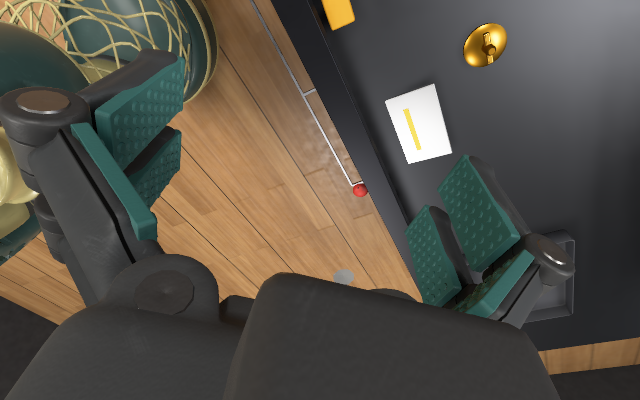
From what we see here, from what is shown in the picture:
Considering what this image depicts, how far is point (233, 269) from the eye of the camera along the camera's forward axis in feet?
8.051

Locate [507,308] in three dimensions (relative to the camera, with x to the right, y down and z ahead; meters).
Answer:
(0.043, 0.025, 0.071)

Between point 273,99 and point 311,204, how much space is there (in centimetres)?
70.5

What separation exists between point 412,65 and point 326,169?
49.17 inches

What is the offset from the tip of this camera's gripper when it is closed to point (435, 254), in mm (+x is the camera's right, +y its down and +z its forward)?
(50, 40, -5)

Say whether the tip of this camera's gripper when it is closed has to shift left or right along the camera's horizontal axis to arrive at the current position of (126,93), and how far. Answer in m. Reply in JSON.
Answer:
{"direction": "left", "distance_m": 0.050}

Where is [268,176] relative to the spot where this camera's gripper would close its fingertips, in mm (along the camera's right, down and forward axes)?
(-303, -122, 1707)

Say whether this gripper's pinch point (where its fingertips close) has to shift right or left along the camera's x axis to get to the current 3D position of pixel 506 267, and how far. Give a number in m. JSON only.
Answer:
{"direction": "right", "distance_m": 0.053}

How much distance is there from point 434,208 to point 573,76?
60.5 centimetres

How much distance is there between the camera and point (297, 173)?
5.964 feet

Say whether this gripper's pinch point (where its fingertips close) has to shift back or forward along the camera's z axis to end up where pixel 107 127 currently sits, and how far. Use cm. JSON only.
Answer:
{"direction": "back", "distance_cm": 5.8}

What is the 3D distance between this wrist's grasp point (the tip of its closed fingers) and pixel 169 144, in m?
0.058

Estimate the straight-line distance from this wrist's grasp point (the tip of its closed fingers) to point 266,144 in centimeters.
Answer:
161.7

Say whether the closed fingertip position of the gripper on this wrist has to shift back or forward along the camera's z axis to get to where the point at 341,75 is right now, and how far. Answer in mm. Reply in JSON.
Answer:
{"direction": "forward", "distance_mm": 388}

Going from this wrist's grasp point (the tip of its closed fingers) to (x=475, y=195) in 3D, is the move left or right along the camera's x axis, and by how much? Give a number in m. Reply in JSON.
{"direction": "right", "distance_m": 0.060}

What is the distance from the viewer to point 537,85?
562 millimetres

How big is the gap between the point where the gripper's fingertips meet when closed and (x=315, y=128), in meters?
1.531

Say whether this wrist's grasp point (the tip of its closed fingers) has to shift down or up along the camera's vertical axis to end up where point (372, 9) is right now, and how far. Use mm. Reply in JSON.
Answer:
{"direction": "up", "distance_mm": 287}

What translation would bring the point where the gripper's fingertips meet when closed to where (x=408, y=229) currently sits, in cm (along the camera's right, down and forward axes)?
(4.6, 3.2, 2.1)

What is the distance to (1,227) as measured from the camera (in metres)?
0.665
